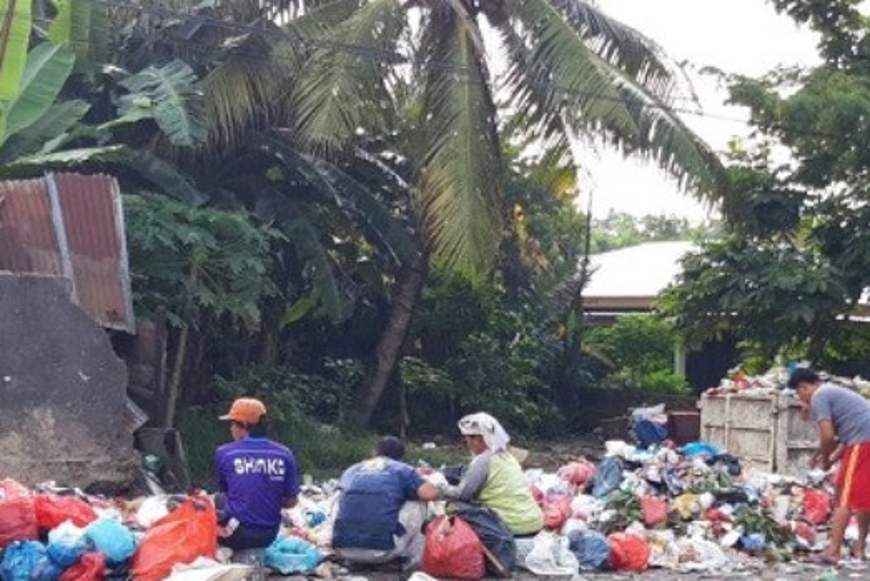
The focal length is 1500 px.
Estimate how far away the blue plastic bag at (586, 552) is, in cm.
1055.5
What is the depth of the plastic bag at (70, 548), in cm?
870.3
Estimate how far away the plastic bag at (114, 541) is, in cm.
875.8
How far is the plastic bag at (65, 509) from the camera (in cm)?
910.2
